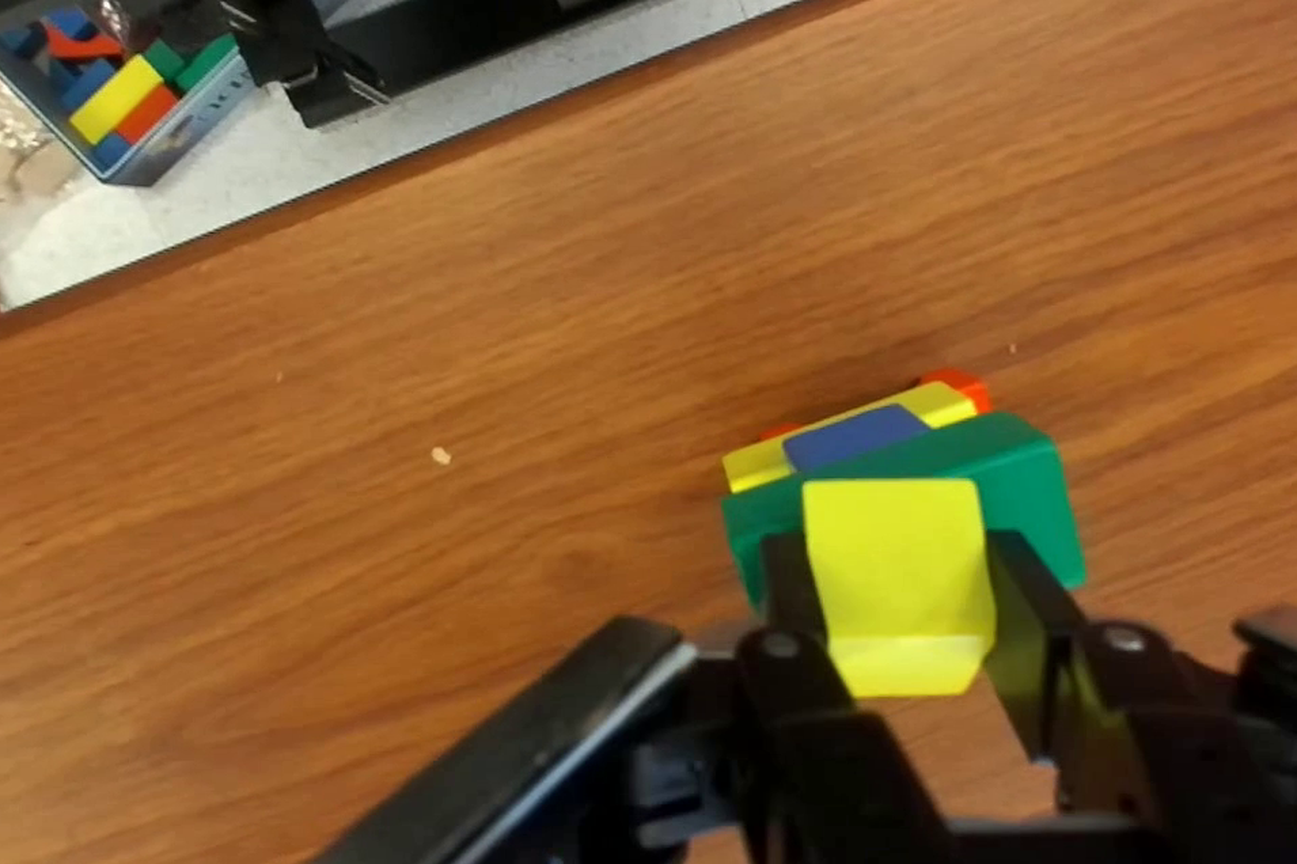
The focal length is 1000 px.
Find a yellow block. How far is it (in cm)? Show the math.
Position in the image: (891, 527)
Endpoints: (887, 480), (917, 694)
Apparent size = sqrt((917 - 887)^2 + (694 - 480)^2) = 216 px
Physical size ≈ 3.5 cm
Depth = focal length * physical size / apparent size = 1000 * 3.5 / 216 = 16.2 cm
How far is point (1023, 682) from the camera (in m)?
0.145
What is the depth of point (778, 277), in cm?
27.5
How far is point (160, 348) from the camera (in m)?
0.268
